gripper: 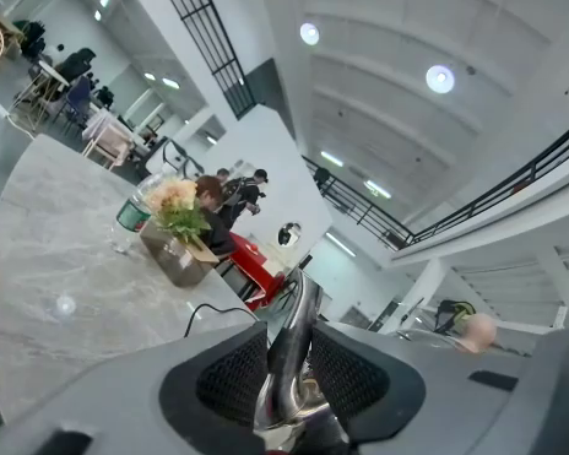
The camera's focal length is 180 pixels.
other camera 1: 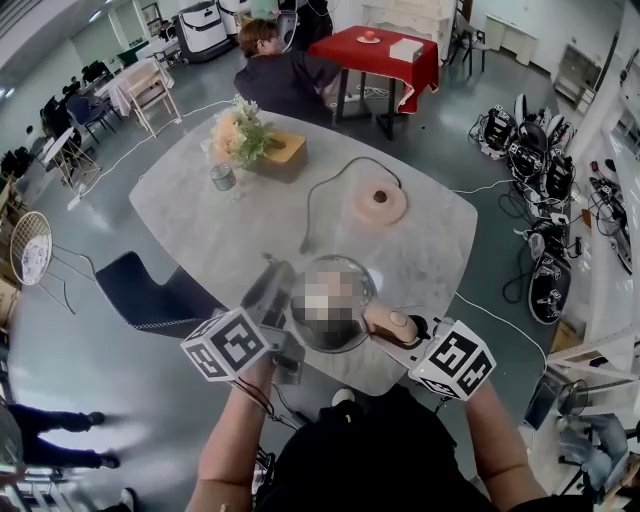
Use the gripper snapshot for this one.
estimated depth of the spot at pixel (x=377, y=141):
15.4ft
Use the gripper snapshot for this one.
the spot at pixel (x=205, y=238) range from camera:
3.9ft
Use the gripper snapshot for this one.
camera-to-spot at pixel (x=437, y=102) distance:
9.5ft
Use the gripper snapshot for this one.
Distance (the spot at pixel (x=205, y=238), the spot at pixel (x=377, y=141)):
17.5ft
